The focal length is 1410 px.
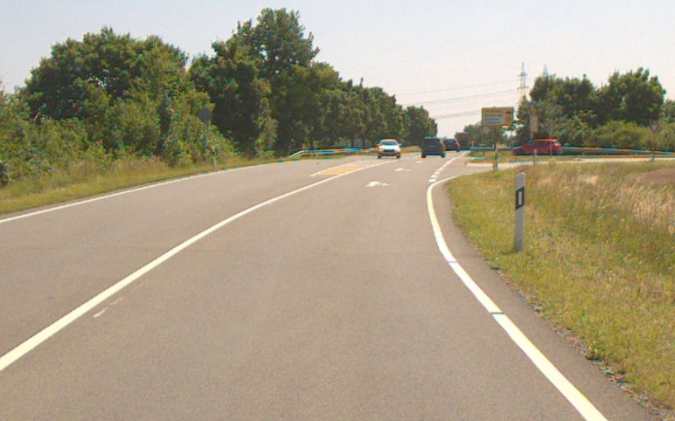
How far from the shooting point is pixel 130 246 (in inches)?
774

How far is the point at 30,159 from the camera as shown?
1861 inches

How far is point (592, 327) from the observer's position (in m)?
11.8

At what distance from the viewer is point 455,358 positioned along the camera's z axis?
10.0m

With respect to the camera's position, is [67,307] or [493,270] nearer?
[67,307]

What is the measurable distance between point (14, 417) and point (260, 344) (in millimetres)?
3052

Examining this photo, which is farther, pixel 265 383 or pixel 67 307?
pixel 67 307

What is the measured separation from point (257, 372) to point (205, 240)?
38.3 ft

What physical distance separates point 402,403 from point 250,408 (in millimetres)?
925

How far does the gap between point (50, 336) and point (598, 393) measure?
14.2 feet

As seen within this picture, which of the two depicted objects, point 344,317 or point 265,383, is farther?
point 344,317

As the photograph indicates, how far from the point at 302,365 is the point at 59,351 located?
1795mm

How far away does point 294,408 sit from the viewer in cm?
813

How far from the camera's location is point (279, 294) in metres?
13.9

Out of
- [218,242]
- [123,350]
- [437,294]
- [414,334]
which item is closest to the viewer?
[123,350]

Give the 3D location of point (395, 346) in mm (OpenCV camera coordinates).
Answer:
(433, 966, 10635)

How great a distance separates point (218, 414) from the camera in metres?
7.88

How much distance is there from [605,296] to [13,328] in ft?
19.9

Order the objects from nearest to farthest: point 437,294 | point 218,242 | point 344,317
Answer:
point 344,317
point 437,294
point 218,242

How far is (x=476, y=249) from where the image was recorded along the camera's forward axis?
65.2ft

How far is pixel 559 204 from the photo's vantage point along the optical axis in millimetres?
28976

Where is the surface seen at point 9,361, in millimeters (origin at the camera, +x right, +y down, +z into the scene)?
(-2219, 971, 9606)

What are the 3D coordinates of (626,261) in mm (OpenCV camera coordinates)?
(3641, 608, 17863)
